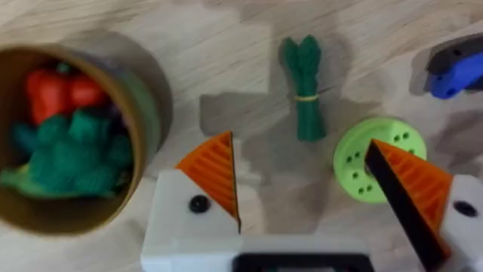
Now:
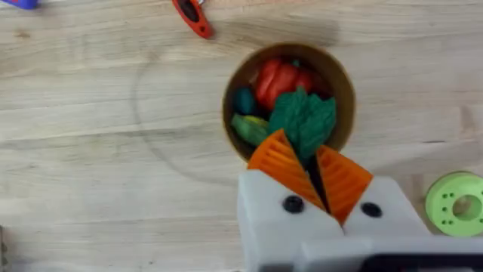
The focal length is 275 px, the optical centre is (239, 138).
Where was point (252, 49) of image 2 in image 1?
hidden
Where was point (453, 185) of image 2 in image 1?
[354, 142]
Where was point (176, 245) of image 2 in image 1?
out of view
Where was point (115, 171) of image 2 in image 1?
out of view
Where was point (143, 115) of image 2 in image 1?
out of view
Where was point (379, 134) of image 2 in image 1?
[243, 108]
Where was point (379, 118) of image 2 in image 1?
[234, 89]
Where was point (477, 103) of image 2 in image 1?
[352, 24]
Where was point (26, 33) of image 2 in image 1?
out of view
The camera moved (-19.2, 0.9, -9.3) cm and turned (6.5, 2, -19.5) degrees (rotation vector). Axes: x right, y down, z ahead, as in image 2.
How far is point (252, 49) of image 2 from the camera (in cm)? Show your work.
Same point in image 1: hidden, so can't triangulate
Depth ≈ 36.6 cm
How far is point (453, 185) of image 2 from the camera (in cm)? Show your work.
Same point in image 1: (354, 142)
Lens distortion: small
Corrected for the turn = (354, 142) rotated by (-6.5, -2, 19.5) degrees = (332, 209)
Parallax in x = 332 − 453 = -121 px
Pixels from centre = 332 − 239 = 93 px
Depth = (focal length × move right − pixels from centre × move ahead) ÷ parallax = (275 × (-19.2) − 93 × (-9.3)) ÷ (-121) = (-5280 − (-864.9)) ÷ (-121) = -4415.1 ÷ (-121) = 36.5 cm
